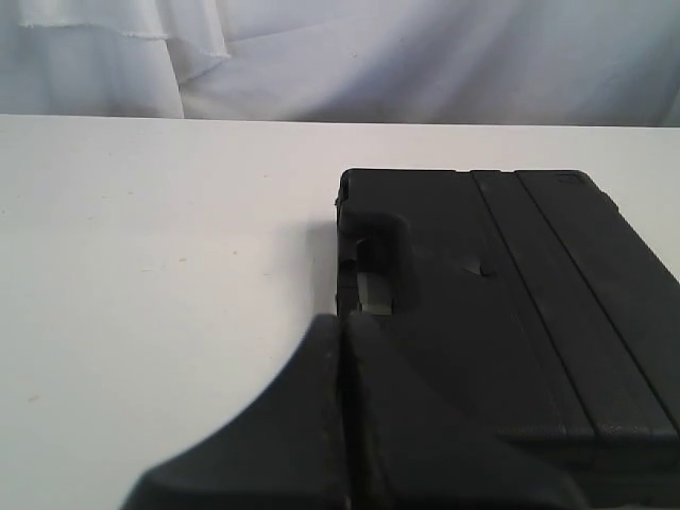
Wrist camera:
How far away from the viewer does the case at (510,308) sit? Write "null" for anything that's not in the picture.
29.9 centimeters from the camera.
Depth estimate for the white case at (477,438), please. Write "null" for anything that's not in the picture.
null
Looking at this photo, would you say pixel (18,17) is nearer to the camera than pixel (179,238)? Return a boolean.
False
